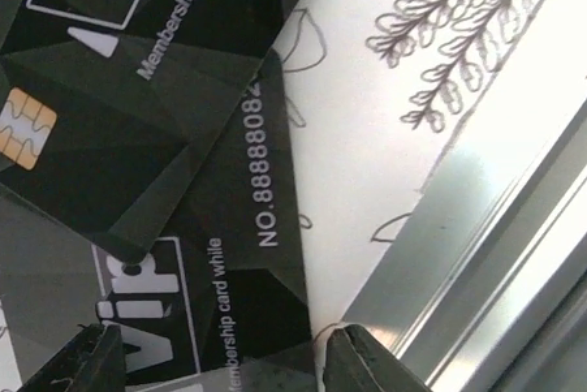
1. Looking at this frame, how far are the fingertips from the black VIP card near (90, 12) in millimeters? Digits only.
60
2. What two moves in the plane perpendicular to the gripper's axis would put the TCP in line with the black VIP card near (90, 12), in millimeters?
20 left; 55 up
